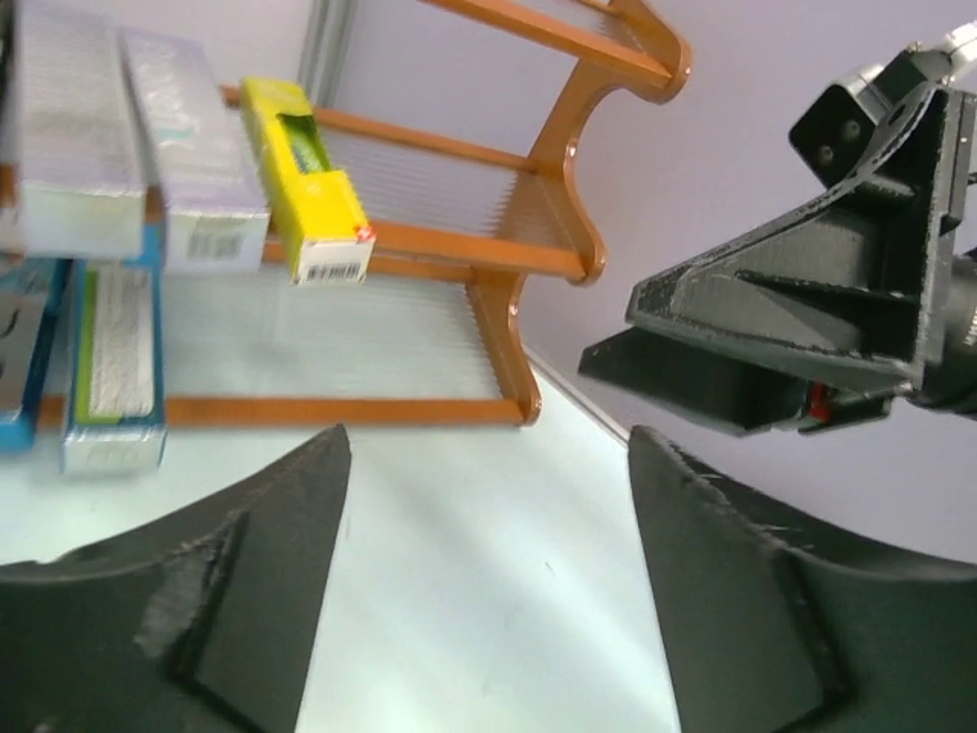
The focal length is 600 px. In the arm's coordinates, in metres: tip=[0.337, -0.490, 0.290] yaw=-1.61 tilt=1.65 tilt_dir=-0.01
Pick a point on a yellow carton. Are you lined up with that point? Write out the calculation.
Yellow carton: at (327, 235)
Going straight down, the gripper lands at: (291, 722)
Error right in the image ≈ -0.055 m, after correcting for the viewing angle (in raw pixels, the point is right of the landing spot)
Error up in the image ≈ 0.168 m
Image right, in the arm's axes = (cos(yaw), sin(yaw)) = (cos(-1.61), sin(-1.61)) = (-0.039, -0.999)
Image up, in the arm's axes = (-sin(yaw), cos(yaw)) = (0.999, -0.039)
Move = error right × image right + error up × image up = -0.055 × (-0.039, -0.999) + 0.168 × (0.999, -0.039) = (0.170, 0.048) m
New position = tip + move = (0.337, -0.490) + (0.170, 0.048) = (0.507, -0.442) m
Distance to move = √(0.170² + 0.048²) = 0.177 m
Lined up (within 0.02 m)? 0.177 ≥ 0.02, so no
